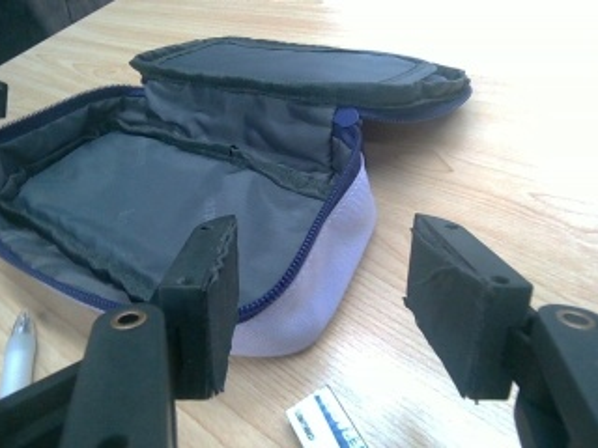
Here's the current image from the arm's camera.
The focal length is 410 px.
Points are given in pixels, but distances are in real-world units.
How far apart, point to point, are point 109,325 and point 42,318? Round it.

It comes to 16 centimeters.

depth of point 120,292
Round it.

Looks like 17 centimeters.

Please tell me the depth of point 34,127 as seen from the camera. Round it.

Looks like 24 centimeters.

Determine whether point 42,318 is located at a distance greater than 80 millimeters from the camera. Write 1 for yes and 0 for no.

1

